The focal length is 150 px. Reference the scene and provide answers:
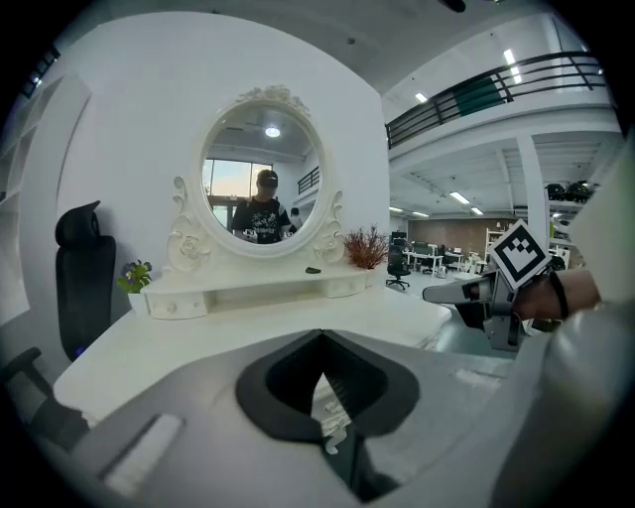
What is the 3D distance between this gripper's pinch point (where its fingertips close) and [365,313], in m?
0.35

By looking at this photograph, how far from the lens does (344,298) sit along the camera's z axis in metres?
0.53

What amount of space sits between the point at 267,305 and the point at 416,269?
19.283 ft

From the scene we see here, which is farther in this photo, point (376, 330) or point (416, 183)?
point (416, 183)

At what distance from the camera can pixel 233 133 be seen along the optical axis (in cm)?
42.2

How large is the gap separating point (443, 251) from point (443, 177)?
2.82m

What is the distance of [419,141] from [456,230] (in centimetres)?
400.9

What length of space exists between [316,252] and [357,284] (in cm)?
20.5

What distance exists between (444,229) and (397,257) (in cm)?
258.5

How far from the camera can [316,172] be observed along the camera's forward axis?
0.59m

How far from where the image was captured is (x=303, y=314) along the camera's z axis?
41.0 centimetres

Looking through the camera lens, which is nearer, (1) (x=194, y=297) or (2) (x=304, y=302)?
(1) (x=194, y=297)

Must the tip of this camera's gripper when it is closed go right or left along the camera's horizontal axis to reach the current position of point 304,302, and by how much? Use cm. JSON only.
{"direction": "left", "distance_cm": 5.9}

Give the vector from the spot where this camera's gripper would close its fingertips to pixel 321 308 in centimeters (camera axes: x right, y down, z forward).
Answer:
(0.0, 11.5, 33.8)

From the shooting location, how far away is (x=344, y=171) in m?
0.63

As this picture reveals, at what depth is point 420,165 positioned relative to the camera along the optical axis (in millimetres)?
2118

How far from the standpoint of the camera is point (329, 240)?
59.9 centimetres

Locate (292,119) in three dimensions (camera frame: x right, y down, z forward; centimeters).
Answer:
(-11.4, -56.7, 49.9)

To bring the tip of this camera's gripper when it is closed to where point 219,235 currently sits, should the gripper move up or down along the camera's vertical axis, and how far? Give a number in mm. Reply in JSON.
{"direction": "up", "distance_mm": 112}

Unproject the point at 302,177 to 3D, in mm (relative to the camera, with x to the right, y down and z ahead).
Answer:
(-70, -315, 570)

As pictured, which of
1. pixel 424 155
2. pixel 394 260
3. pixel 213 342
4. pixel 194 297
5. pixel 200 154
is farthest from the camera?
pixel 394 260

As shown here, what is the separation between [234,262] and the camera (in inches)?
18.12

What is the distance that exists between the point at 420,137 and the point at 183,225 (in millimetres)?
3039

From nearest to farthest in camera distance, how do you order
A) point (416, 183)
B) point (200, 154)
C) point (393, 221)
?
point (200, 154), point (416, 183), point (393, 221)

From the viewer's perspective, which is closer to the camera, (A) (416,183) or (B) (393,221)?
(A) (416,183)

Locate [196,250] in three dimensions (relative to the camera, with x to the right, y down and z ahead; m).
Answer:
(-0.387, -0.011, 0.397)

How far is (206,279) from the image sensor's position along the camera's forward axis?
0.38 meters
